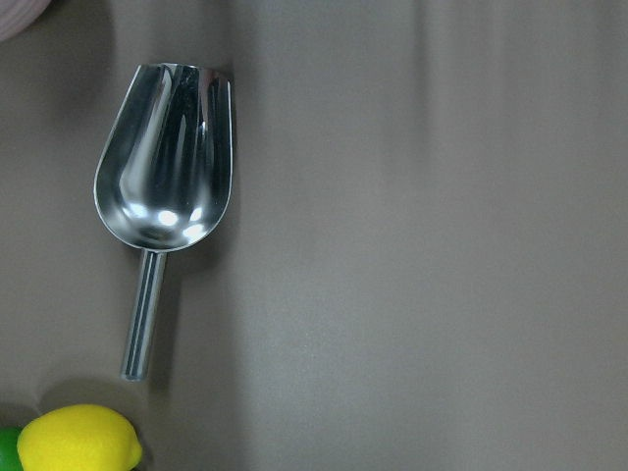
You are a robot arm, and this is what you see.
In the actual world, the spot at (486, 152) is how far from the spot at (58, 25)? Approximately 35.4 centimeters
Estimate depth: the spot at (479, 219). Approximately 37.5 centimeters
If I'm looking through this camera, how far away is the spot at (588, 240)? Approximately 37.9 centimeters
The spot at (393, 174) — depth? Approximately 37.0 centimeters
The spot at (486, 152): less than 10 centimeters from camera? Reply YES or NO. NO
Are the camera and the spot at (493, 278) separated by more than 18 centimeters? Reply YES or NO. YES
